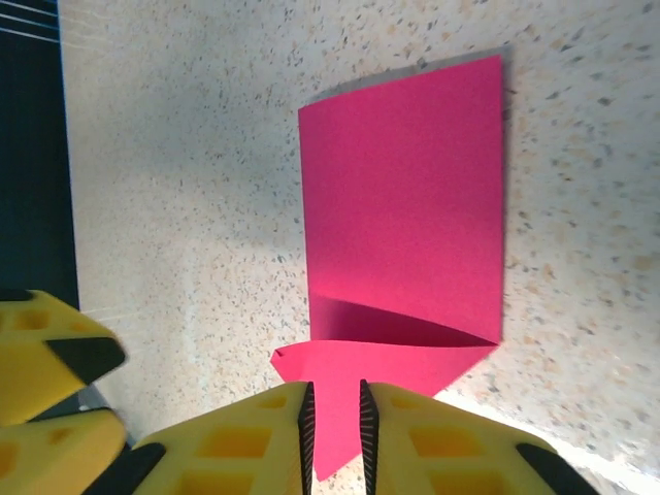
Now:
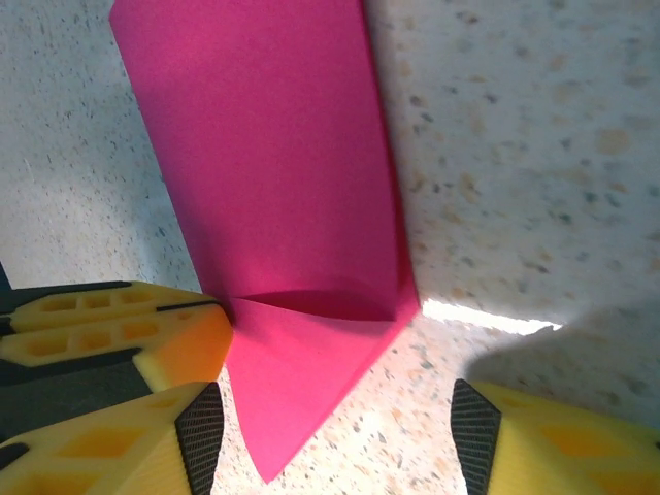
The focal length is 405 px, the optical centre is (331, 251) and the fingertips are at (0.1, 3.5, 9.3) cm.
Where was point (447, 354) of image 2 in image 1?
[510, 382]
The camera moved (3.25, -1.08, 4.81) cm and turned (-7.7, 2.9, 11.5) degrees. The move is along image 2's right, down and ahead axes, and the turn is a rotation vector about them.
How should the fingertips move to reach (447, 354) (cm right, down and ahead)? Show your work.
Same point in image 1: (510, 382)
Lens distortion: small
Corrected for the turn = (510, 382) rotated by (7.7, -2.9, -11.5) degrees = (498, 288)
Shift in y = 288 - 354 = -66 px
Pixels from centre = 288 - 251 = 37 px
Depth = (focal length · move down - pixels from centre · move ahead) / shift = (405 · (-1.08) - 37 · 4.81) / (-66) = (-437.4 - 177.97) / (-66) = -615.37 / (-66) = 9.3 cm
Right of the camera = (x - centre x) · depth / focal length = (447 - 331) · 9.3 / 405 = 2.7 cm
Down from the camera = (y - centre y) · depth / focal length = (354 - 251) · 9.3 / 405 = 2.4 cm
From the fingertips = (right, down, depth) - fingertips = (2.7, 2.4, 9.3) - (0.1, 3.5, 9.3) = (2.6, -1.1, 0.0) cm
Between the fingers? maybe
